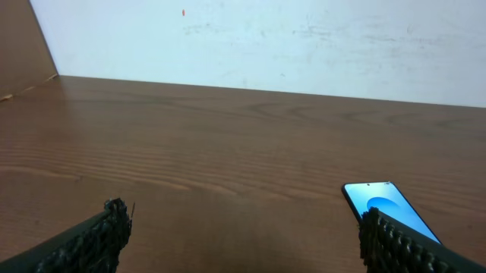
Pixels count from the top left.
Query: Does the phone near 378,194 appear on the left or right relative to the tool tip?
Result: right
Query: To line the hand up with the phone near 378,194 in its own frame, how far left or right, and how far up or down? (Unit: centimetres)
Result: right 17.4, down 13.5
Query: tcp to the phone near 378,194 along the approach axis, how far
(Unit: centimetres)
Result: 18.3
